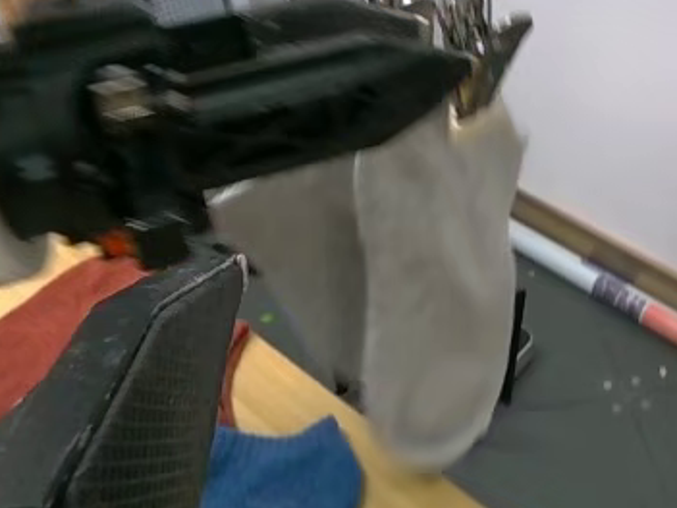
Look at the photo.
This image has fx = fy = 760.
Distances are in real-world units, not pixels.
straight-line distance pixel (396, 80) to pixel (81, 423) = 112 millimetres
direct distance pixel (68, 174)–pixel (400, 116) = 71 millimetres
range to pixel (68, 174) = 166 millimetres
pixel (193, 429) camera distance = 89 millimetres
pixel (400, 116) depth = 167 millimetres
